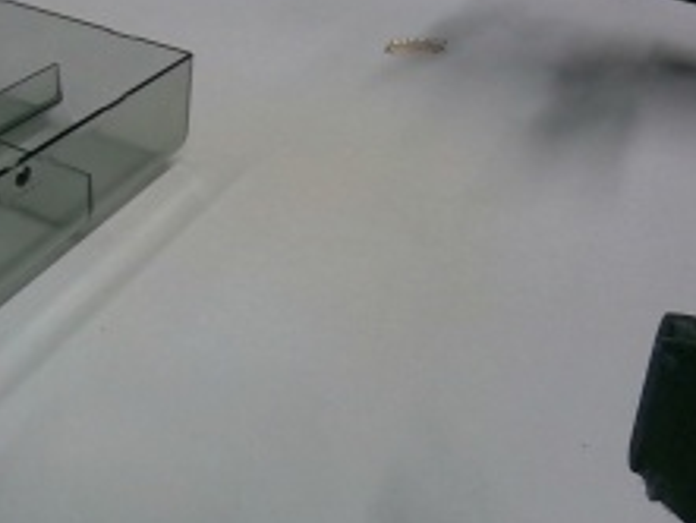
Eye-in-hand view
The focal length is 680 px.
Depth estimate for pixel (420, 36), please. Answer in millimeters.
422 mm
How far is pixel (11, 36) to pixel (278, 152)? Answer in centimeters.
11.9 cm
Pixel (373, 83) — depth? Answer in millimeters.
358 mm
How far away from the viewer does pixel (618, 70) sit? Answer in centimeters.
42.2 cm
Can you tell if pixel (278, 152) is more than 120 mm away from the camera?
yes
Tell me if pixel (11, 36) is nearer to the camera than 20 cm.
no
